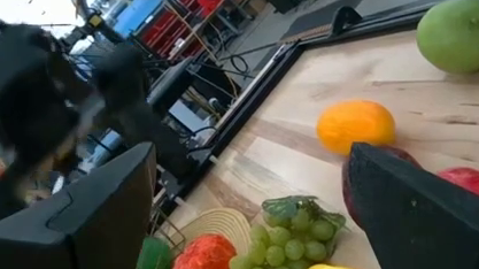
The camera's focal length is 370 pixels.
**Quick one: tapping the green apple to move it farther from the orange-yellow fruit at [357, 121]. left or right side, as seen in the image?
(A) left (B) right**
A

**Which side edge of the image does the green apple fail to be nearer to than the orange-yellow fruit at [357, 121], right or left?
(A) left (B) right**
A

